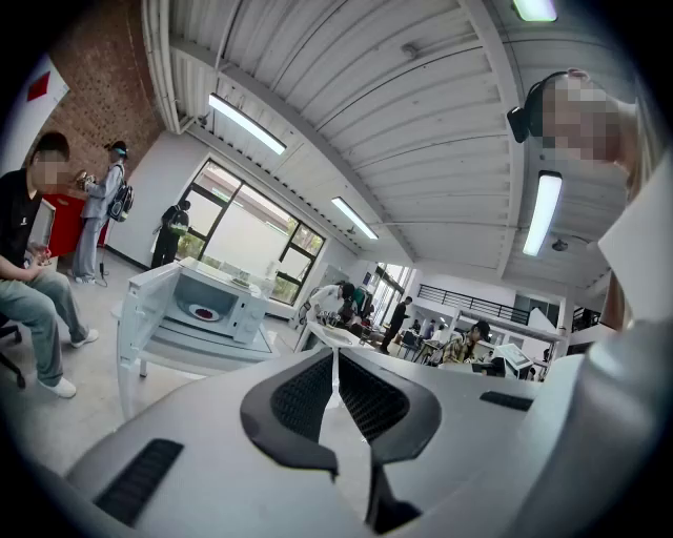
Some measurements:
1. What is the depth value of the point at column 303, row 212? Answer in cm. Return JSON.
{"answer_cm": 384.8}
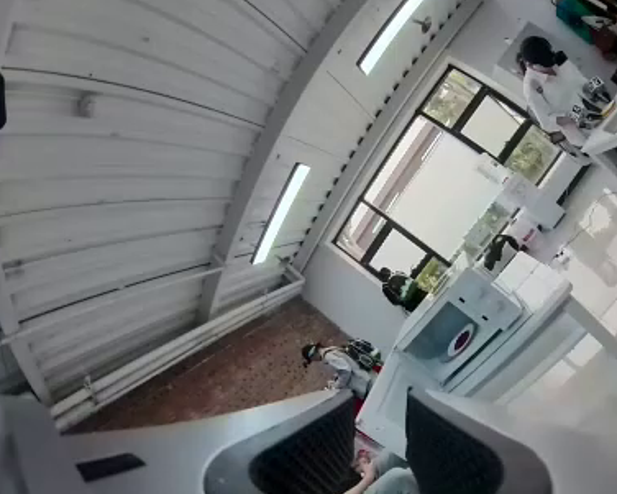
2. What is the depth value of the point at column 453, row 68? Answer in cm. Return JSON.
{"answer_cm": 307.4}
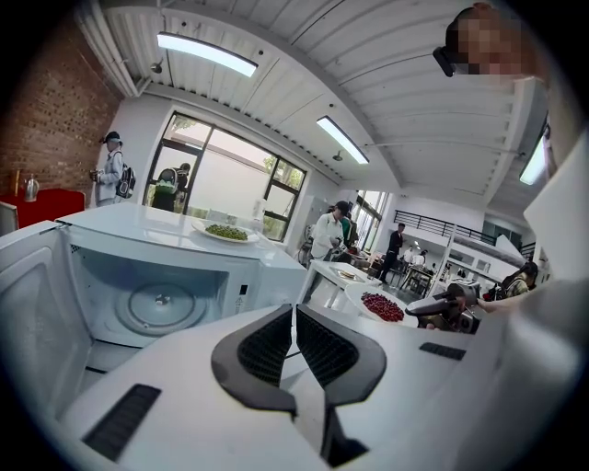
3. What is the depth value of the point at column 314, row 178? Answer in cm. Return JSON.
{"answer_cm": 378.6}
